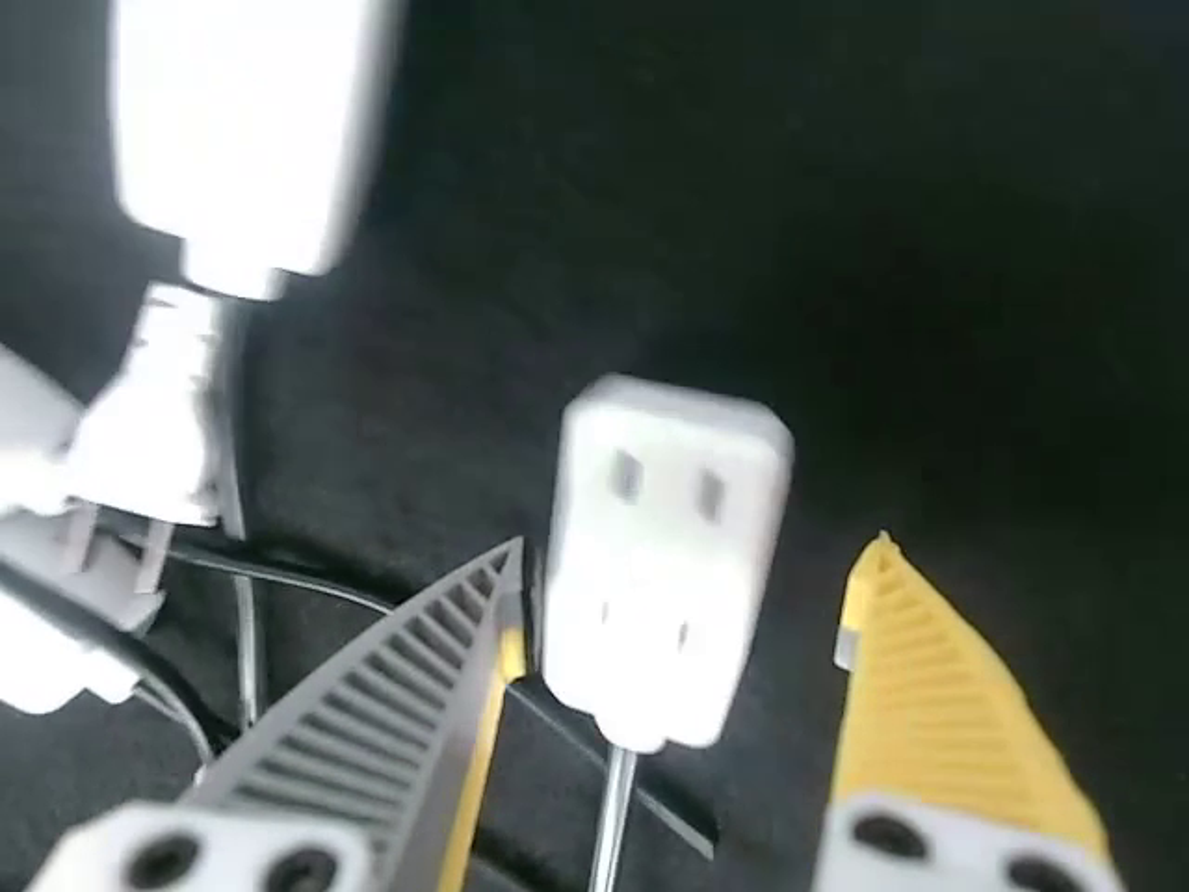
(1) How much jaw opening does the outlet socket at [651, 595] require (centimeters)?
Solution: roughly 3.3cm
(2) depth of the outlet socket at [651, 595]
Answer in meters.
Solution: roughly 0.127m
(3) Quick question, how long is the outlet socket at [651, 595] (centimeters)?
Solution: roughly 6.0cm
